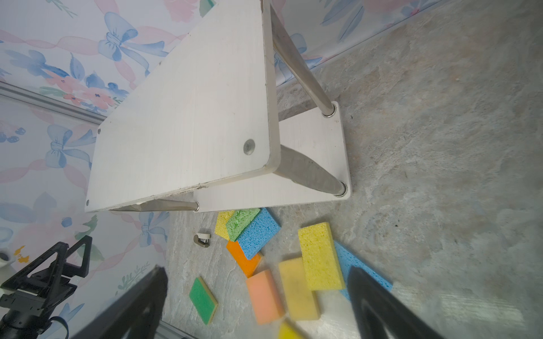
The yellow sponge located at (319, 256) less wide than 12 centimetres?
Yes
Let me know whether the blue sponge located at (263, 227) exceeds 17 centimetres in width.
No
Roughly how long would you say the blue sponge located at (263, 227) is? Roughly is fine. Don't use digits.
Twelve centimetres
Along the viewing direction, how far away is the orange sponge located at (268, 310)? Roughly is fine. Don't use digits.
Forty-six centimetres
